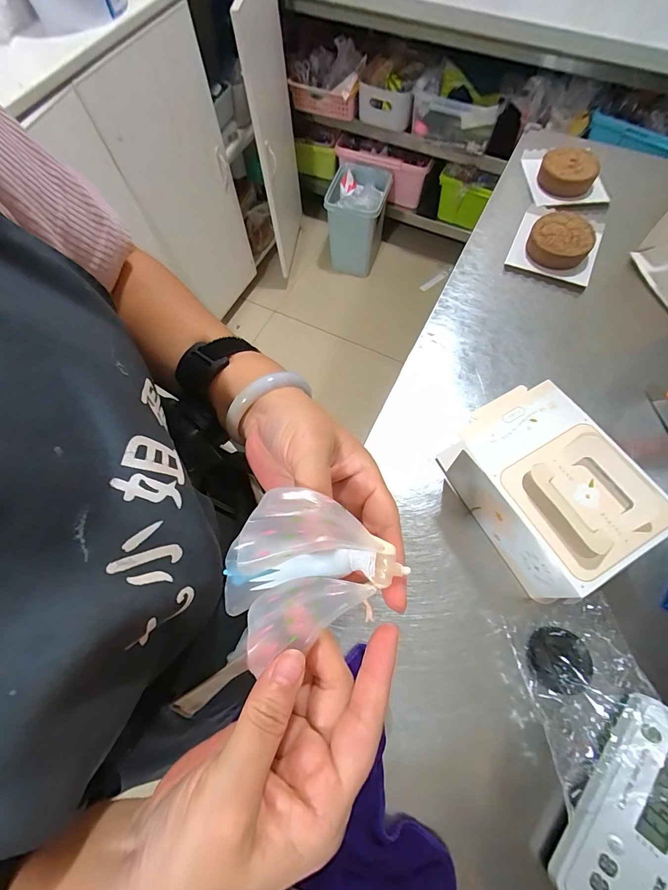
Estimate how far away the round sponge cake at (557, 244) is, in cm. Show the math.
Edges: (526, 242), (595, 242)
Actual span ≈ 11.3 cm
Apparent span = 595 - 526 = 69 px
Focal length ≈ 380 px
Distance from the camera = focal length · actual span / apparent span = 380 · 11.3 / 69 = 62.2 cm
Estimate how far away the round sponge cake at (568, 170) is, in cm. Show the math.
Edges: (537, 173), (599, 173)
Actual span ≈ 11.0 cm
Apparent span = 599 - 537 = 62 px
Distance from the camera = focal length · actual span / apparent span = 380 · 11.0 / 62 = 67.4 cm
